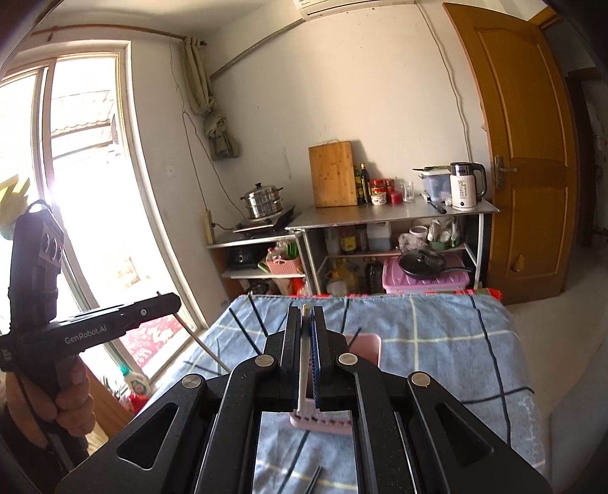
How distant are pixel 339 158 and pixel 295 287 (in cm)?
99.6

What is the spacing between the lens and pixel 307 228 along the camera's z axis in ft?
4.369

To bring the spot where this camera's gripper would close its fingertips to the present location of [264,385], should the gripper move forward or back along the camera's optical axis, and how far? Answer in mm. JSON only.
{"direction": "back", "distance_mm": 61}

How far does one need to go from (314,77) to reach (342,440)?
1.839 metres

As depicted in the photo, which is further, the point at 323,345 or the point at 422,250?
the point at 422,250

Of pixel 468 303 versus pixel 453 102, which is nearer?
pixel 468 303

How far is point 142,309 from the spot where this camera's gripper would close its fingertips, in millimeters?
128

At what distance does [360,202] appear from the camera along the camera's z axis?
152.9 centimetres

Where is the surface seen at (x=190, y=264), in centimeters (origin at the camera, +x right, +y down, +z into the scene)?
(-76.1, 6.4, 146.3)

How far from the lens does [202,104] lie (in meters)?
1.355

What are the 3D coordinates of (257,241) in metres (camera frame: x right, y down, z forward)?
(-0.272, -0.083, 1.396)

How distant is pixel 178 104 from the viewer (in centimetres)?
125.1

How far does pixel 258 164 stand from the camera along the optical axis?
1.721m

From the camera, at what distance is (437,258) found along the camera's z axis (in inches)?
48.66

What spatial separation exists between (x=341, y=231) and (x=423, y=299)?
110.5 cm

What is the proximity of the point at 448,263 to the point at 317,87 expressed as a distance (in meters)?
1.457

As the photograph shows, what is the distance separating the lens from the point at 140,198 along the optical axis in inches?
46.63

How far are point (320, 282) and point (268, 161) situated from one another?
99.1 centimetres

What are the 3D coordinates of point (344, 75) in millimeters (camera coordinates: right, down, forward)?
(285, -1225, 1225)

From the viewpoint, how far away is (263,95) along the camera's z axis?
1457mm

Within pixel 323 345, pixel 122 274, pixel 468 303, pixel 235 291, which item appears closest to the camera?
pixel 323 345

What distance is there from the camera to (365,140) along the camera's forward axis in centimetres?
139.4

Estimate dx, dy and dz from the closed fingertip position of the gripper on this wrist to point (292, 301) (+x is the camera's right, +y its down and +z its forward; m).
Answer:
(-0.029, 0.097, 0.538)

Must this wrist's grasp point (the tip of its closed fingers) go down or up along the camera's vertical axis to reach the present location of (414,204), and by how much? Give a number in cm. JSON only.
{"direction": "up", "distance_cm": 33.9}

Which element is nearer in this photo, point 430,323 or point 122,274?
point 430,323

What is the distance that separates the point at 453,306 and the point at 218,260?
157.1 centimetres

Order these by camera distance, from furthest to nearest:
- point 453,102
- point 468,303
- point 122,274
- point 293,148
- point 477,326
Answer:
point 122,274
point 293,148
point 453,102
point 468,303
point 477,326
